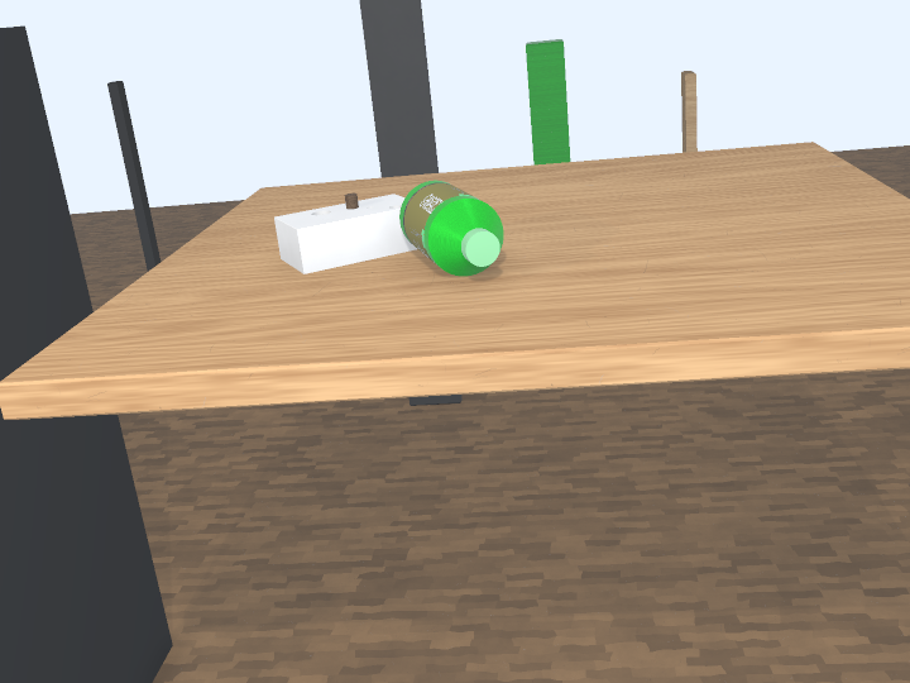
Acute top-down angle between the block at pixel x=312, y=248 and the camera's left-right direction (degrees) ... 27 degrees
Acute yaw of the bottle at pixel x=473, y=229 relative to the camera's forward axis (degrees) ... 15 degrees
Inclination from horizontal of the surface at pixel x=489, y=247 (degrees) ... 90 degrees
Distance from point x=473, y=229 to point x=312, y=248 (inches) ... 7.2 in
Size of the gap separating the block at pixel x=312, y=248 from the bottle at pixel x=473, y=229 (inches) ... 0.6 in
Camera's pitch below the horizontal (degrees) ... 20 degrees
